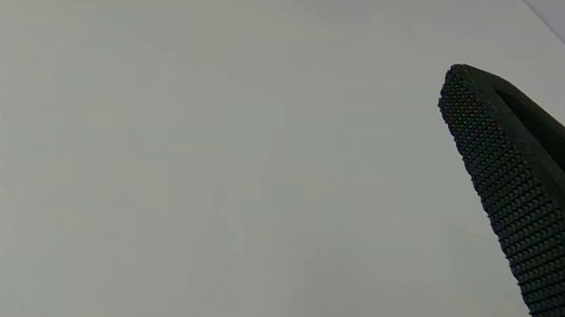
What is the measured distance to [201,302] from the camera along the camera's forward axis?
0.246 meters

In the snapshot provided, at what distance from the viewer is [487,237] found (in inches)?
11.37

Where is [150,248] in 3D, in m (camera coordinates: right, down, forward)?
(-0.059, 0.040, 0.262)

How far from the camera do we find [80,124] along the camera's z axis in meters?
0.318

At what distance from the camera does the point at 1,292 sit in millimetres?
236

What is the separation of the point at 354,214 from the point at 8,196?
0.549ft

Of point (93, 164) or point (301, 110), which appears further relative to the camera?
point (301, 110)

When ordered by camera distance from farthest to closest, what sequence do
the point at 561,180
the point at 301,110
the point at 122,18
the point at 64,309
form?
the point at 122,18 > the point at 301,110 > the point at 64,309 > the point at 561,180

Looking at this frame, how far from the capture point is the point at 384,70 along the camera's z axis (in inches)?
15.09

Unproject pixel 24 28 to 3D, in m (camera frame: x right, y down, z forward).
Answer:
(-0.180, -0.091, 0.386)

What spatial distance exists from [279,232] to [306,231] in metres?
0.013

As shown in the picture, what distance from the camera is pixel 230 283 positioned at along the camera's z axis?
254 millimetres

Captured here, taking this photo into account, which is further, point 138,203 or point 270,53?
point 270,53

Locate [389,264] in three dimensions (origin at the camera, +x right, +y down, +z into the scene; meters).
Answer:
(0.044, 0.045, 0.272)

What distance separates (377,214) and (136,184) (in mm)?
117

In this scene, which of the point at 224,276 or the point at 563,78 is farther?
the point at 563,78

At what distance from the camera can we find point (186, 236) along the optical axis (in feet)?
0.885

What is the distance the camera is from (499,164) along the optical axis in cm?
11.1

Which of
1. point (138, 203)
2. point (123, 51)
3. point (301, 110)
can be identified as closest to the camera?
point (138, 203)

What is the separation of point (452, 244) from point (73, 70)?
23.6 centimetres

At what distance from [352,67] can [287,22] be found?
0.213 feet

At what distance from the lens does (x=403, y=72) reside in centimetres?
38.3

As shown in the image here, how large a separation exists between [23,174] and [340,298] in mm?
165
